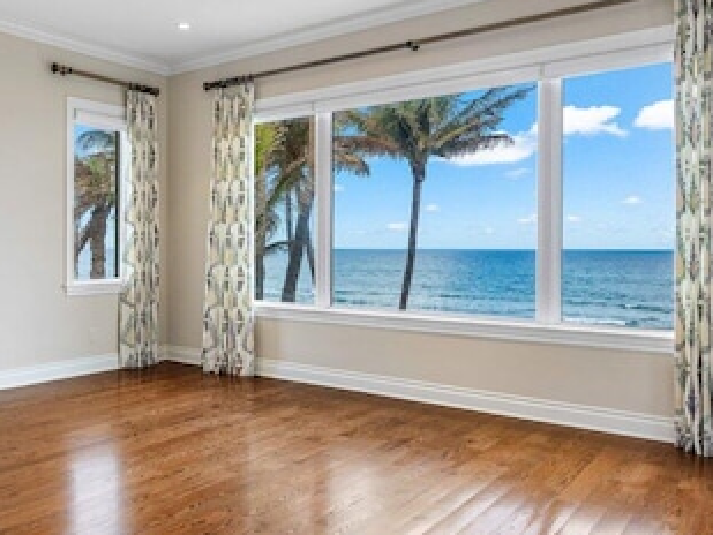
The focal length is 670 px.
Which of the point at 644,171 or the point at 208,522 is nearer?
the point at 208,522

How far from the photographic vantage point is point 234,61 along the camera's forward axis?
6095 mm

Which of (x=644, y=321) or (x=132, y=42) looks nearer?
(x=644, y=321)

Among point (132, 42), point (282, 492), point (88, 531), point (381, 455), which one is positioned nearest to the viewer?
point (88, 531)

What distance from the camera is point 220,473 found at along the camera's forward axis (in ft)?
11.2

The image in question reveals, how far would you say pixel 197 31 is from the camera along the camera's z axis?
5.44m

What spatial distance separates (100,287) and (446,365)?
10.0 ft

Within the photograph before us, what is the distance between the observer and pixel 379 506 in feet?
10.3

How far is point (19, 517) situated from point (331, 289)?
342 centimetres

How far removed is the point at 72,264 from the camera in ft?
18.3

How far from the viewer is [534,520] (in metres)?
3.13

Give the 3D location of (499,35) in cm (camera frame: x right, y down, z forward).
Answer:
(93, -161, 489)

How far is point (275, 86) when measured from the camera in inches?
231

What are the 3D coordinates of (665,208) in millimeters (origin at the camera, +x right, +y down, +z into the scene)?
(1830, -371, 4605)

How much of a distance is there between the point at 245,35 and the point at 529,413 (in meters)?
3.72

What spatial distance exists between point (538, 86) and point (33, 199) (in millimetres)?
3950

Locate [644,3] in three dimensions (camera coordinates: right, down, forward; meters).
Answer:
(1.68, -1.60, 4.46)

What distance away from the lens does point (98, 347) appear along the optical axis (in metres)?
5.81

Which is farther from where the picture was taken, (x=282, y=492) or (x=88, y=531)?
(x=282, y=492)

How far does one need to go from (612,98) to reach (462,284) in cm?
172

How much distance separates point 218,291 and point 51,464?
282 cm

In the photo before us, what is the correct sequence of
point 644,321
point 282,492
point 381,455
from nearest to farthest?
point 282,492 → point 381,455 → point 644,321

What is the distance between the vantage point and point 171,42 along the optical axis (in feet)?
18.8
